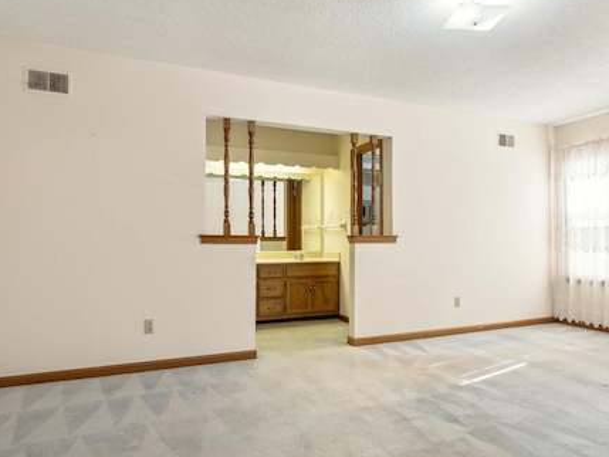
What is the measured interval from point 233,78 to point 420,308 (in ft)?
9.89

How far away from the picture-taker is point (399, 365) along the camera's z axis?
3523 millimetres

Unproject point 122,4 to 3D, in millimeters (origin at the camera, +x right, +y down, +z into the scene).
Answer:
(-1135, -1411, 2803)

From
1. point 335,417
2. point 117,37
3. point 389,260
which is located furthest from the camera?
point 389,260

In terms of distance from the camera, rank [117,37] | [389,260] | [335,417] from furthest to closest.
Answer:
[389,260] → [117,37] → [335,417]

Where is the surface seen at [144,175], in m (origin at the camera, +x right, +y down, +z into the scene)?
(-1.31, -0.44, 3.63)

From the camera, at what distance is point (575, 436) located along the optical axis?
215cm

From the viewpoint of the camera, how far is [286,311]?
5.52 m

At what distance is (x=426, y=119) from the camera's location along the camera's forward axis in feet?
15.2

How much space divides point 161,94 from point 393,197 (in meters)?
2.43

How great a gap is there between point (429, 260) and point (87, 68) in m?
3.66

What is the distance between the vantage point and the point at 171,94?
3.72m

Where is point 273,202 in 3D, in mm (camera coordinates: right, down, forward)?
(-436, -382, 6254)

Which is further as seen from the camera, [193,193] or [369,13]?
[193,193]

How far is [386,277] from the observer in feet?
14.5

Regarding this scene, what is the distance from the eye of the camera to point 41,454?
217cm

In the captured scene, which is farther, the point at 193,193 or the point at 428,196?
the point at 428,196

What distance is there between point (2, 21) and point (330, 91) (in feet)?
8.47

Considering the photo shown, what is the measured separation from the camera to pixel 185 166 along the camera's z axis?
148 inches

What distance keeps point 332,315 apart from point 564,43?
4.11 meters

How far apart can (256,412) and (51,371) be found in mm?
1746

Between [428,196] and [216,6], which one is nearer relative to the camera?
[216,6]

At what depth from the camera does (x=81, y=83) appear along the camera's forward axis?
3.48 metres
